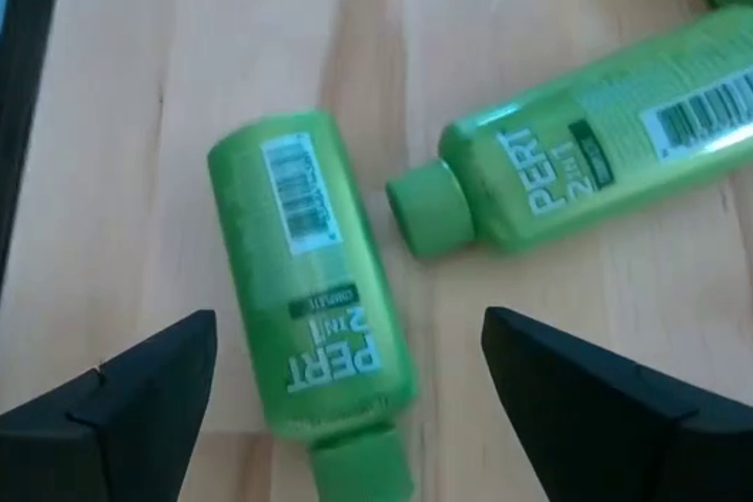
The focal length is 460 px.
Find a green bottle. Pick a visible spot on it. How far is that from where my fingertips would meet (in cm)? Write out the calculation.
Where the fingertips would meet: at (359, 323), depth ≈ 10.9 cm
Green bottle: at (636, 129), depth ≈ 10.4 cm
Forward = object depth - fingertip depth = 10.4 - 10.9 = -0.5 cm
Right of the fingertips ≈ 6.2 cm
Down from the fingertips ≈ -4.5 cm
Total distance = sqrt(forward^2 + right^2 + down^2) = sqrt((-0.5)^2 + 6.2^2 + (-4.5)^2) = 7.7 cm
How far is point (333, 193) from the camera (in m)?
0.113
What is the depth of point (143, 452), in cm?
6.9
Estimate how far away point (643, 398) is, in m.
0.064
